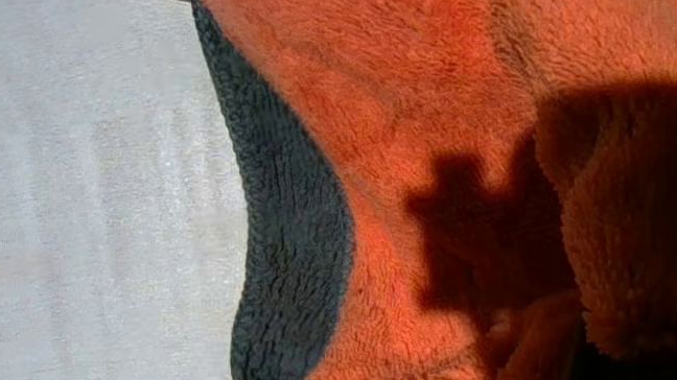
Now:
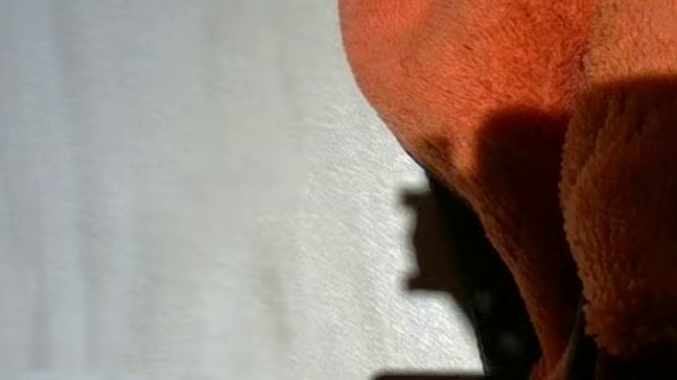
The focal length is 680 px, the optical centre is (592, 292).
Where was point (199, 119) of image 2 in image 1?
out of view
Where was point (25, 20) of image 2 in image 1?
out of view
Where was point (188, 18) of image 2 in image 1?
out of view
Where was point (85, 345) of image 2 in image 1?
out of view
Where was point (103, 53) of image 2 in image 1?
out of view
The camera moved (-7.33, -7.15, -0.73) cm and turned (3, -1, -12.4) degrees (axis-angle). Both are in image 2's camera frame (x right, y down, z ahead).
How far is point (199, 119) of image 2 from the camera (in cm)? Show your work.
Same point in image 1: out of view, so can't triangulate
Depth by eye ~ 15.1 cm
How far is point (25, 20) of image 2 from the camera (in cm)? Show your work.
Same point in image 1: out of view, so can't triangulate
Depth by eye ~ 14.6 cm
